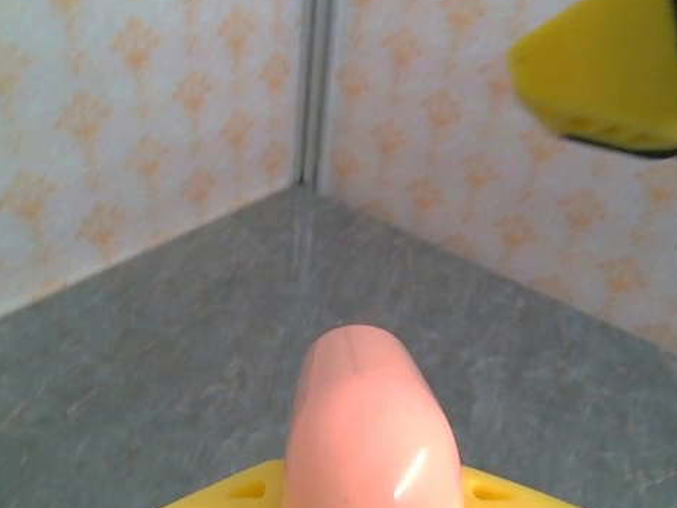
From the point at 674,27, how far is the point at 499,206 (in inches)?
23.33

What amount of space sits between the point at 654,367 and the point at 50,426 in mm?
587

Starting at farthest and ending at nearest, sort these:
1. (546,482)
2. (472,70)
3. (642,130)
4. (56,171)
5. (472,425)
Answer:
1. (472,70)
2. (56,171)
3. (472,425)
4. (546,482)
5. (642,130)

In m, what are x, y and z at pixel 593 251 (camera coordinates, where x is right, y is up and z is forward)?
(0.313, 0.003, 0.691)

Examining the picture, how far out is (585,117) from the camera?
0.162 metres

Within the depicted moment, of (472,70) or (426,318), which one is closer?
(426,318)

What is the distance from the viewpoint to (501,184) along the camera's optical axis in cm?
73.3

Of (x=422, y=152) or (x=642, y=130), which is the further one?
(x=422, y=152)

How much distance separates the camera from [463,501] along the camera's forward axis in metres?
0.067

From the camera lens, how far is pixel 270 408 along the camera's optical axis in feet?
1.644

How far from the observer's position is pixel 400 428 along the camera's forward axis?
0.213ft

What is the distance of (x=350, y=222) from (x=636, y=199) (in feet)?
1.172

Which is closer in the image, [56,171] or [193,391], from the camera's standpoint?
[193,391]

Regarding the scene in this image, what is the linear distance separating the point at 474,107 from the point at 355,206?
25.4 centimetres

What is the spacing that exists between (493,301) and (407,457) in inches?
24.91

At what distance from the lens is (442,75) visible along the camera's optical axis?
0.727 metres

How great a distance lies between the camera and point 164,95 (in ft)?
2.166

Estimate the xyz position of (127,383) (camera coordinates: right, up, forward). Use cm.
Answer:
(-18.7, -11.5, 51.2)

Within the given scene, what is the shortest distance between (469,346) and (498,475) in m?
0.159

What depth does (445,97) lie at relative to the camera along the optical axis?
734mm

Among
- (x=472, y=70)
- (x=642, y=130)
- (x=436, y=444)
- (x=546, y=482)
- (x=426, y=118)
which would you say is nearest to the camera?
(x=436, y=444)

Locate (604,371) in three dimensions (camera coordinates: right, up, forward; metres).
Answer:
(0.279, -0.123, 0.583)

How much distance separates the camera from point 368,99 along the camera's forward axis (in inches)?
31.84
